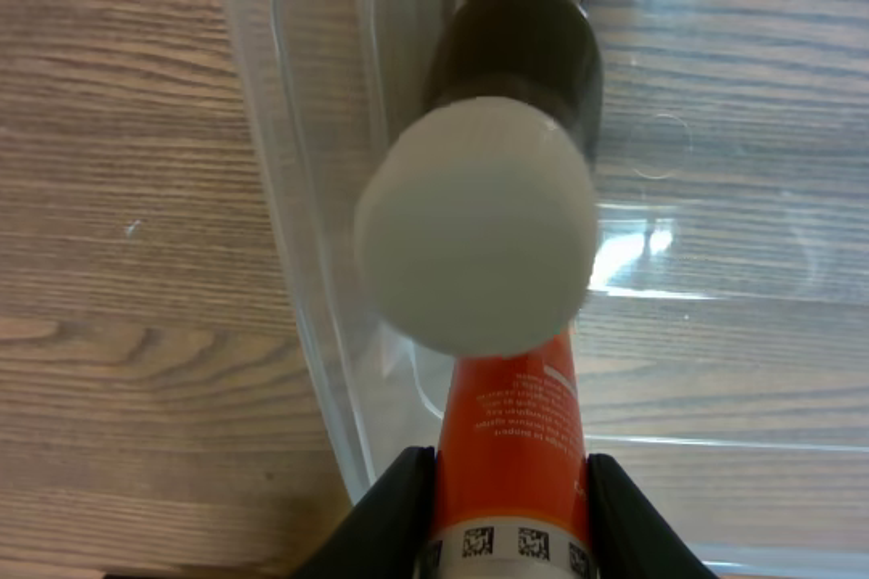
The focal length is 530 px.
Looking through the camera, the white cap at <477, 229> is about 55 mm away.
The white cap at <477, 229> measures 26 mm across.
